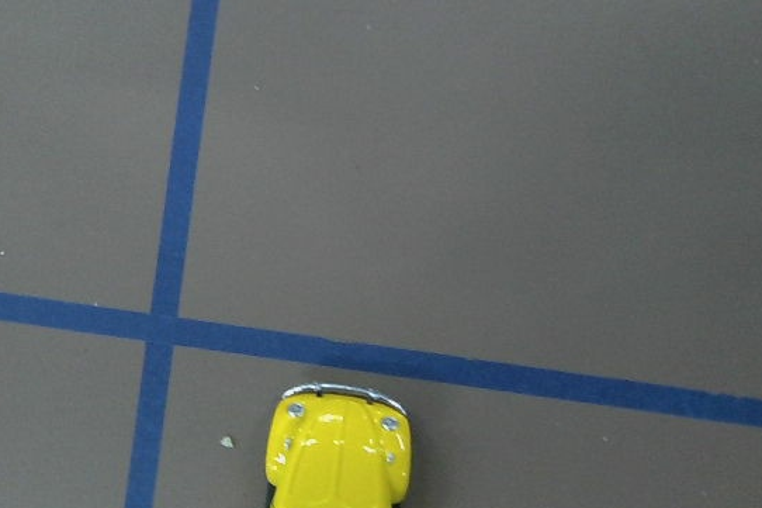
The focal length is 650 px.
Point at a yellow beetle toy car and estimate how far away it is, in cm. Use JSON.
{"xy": [338, 460], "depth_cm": 20.4}
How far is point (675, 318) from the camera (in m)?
0.238
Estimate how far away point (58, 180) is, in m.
0.240
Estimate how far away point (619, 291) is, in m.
0.238
